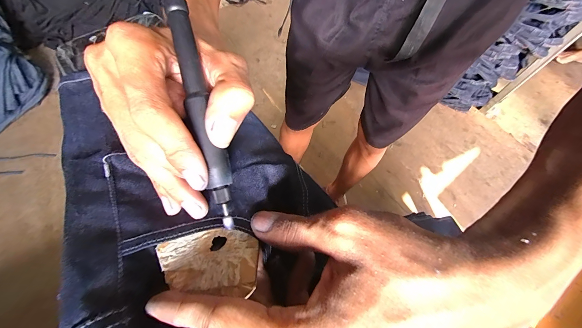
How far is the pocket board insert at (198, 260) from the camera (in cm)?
16.1
